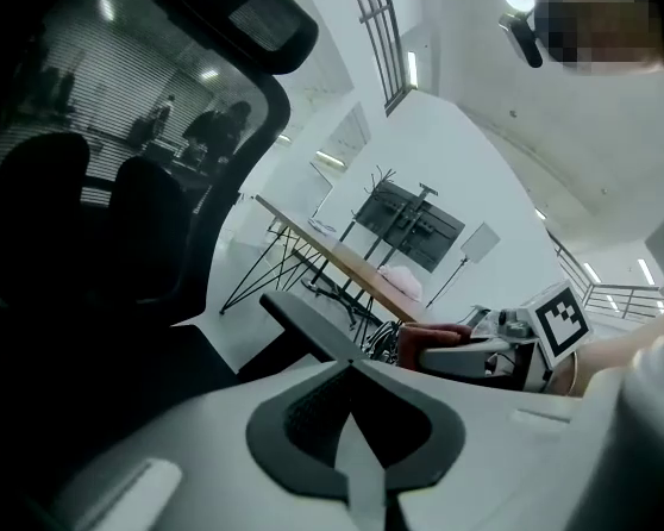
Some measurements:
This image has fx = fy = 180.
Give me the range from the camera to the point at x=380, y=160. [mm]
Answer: That's 2403 mm.
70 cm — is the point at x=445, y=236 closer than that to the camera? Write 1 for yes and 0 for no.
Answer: 0
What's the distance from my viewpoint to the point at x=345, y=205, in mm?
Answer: Somewhere near 2534 mm.
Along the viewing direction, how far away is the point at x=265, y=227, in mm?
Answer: Roughly 2229 mm.
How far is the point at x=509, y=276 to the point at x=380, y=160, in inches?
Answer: Approximately 94.1 in.
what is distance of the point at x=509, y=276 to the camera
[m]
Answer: Depth: 1.587 m.
